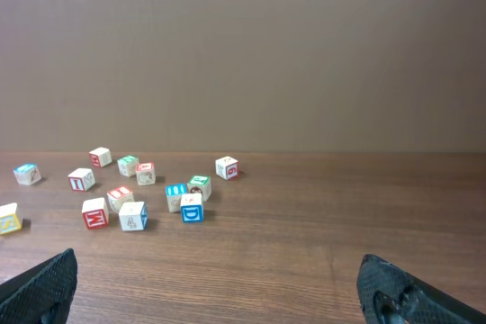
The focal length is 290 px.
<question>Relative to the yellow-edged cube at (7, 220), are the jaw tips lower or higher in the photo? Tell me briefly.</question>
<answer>In the photo, the jaw tips appear lower than the yellow-edged cube at (7, 220).</answer>
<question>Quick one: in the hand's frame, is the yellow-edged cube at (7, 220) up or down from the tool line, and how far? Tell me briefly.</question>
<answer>Move the gripper 18.2 cm down.</answer>
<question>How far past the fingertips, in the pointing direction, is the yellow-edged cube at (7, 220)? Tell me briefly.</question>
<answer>About 27.2 cm along the axis.</answer>
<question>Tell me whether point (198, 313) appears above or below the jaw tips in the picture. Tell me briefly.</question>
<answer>In the picture, point (198, 313) is below the jaw tips.</answer>
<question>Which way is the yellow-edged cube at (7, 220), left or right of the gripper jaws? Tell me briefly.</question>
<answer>I'm going with left.</answer>
